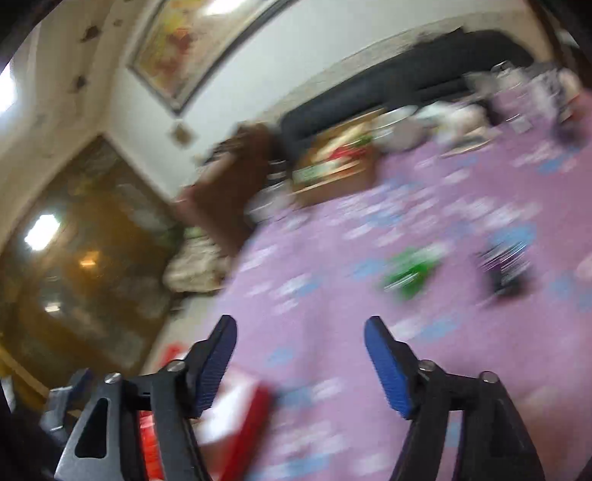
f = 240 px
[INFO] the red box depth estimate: 17.6 cm
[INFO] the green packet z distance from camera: 20.2 cm
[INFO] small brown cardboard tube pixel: not in frame
